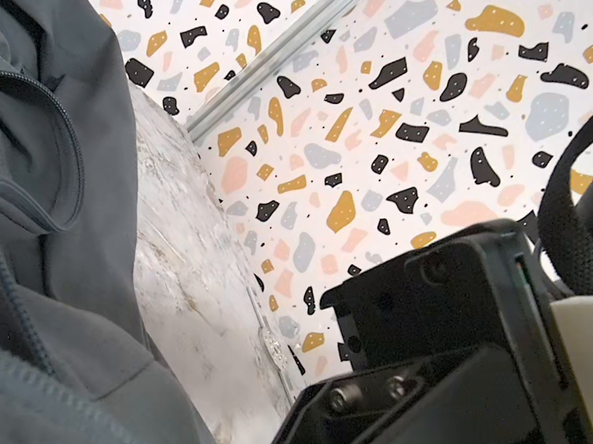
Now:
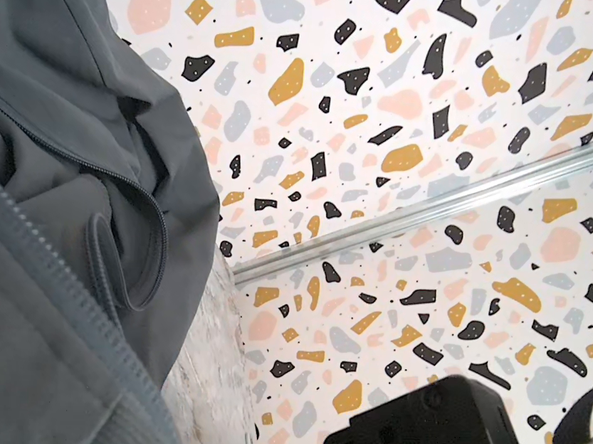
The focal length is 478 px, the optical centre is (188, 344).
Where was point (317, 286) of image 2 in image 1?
[278, 107]
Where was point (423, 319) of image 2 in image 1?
[398, 96]
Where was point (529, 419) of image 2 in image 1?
[534, 158]
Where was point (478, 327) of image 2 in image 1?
[460, 80]
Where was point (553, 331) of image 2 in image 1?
[543, 50]
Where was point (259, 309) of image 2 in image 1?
[226, 157]
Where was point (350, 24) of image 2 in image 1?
out of view
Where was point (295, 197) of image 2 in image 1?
[222, 13]
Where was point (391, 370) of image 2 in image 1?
[378, 166]
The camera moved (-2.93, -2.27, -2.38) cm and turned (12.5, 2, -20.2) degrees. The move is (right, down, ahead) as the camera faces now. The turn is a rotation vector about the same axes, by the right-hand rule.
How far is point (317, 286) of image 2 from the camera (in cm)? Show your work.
Same point in image 1: (278, 107)
Lens distortion: small, but non-square pixels can throw off triangulation
Depth ≈ 91.4 cm
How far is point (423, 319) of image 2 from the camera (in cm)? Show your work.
Same point in image 1: (398, 96)
Lens distortion: small, but non-square pixels can throw off triangulation
Depth ≈ 82.6 cm
